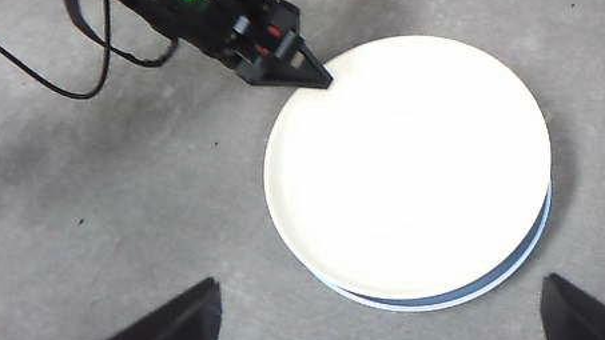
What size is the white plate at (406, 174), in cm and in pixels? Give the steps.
Real size: about 20.3 cm
Edge pixels: (265, 168), (549, 168)
Size in pixels = 549 - 265 = 284 px
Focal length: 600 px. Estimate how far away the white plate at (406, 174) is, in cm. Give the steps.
Depth = focal length * real size / size in pixels = 600 * 20.3 / 284 = 42.9 cm
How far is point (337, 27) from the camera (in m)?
0.571
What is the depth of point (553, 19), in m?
0.544
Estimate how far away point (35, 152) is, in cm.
52.9
